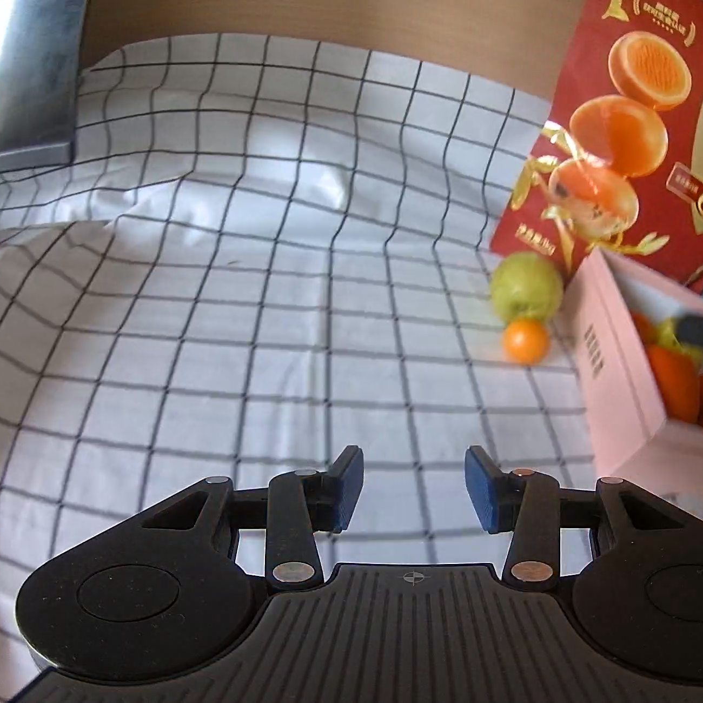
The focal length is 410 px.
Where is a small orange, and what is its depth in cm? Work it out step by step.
Location: (523, 340)
Endpoints: (526, 318), (526, 364)
Apparent span = 364 - 318 = 46 px
Actual span ≈ 3.2 cm
Depth = focal length · actual span / apparent span = 410 · 3.2 / 46 = 28.5 cm
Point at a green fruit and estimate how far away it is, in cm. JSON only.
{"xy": [526, 286], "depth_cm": 27.9}
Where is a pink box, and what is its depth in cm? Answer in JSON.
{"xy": [664, 455], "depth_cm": 20.2}
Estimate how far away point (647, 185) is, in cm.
28.6
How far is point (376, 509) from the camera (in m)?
0.186
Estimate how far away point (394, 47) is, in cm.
28.1
